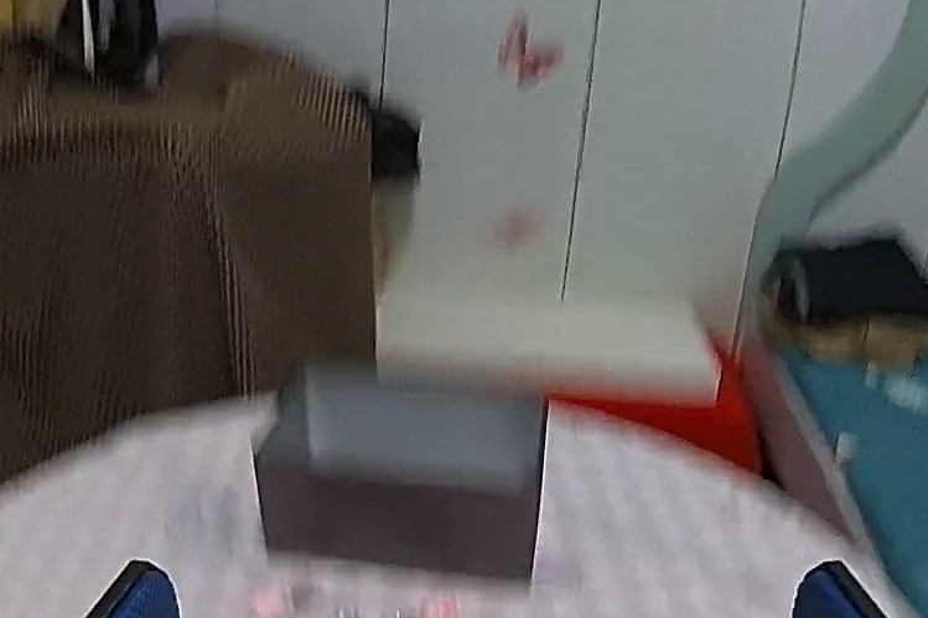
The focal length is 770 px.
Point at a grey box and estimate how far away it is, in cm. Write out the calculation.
Position in the image: (385, 473)
Endpoints: (255, 451), (541, 487)
Span in pixels = √((541 − 255)² + (487 − 451)²) = 288 px
Real span ≈ 14.0 cm
Depth = focal length × real span ÷ span in pixels = 770 × 14.0 ÷ 288 = 37.4 cm
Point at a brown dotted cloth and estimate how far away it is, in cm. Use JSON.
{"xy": [117, 255], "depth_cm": 77.7}
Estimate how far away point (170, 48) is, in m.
1.25
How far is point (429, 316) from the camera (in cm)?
146.8
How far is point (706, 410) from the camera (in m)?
1.28
